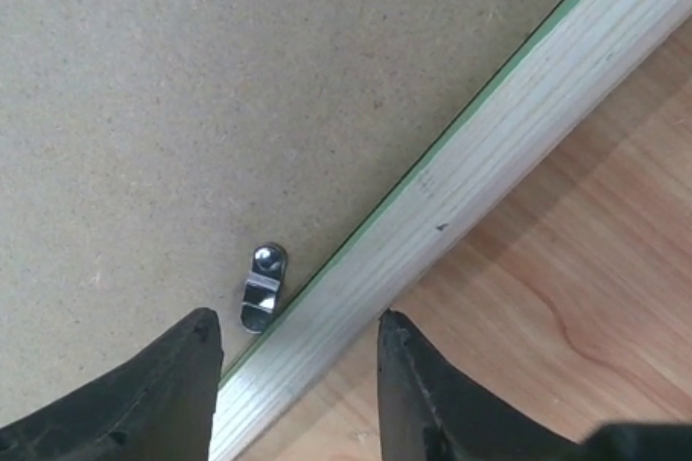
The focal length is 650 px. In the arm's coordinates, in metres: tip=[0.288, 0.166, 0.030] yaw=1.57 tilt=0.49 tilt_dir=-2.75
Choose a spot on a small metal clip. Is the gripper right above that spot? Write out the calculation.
Small metal clip: at (262, 292)
Where the gripper would land: (299, 306)
Error right in the image ≈ -0.011 m
Error up in the image ≈ 0.001 m
Image right, in the arm's axes = (cos(yaw), sin(yaw)) = (cos(1.57), sin(1.57)) = (0.001, 1.000)
Image up, in the arm's axes = (-sin(yaw), cos(yaw)) = (-1.000, 0.001)
Move = error right × image right + error up × image up = -0.011 × (0.001, 1.000) + 0.001 × (-1.000, 0.001) = (-0.001, -0.011) m
New position = tip + move = (0.288, 0.166) + (-0.001, -0.011) = (0.287, 0.155) m
Length of the move = √((-0.001)² + (-0.011)²) = 0.011 m
Lined up (within 0.02 m)? 0.011 < 0.02, so yes
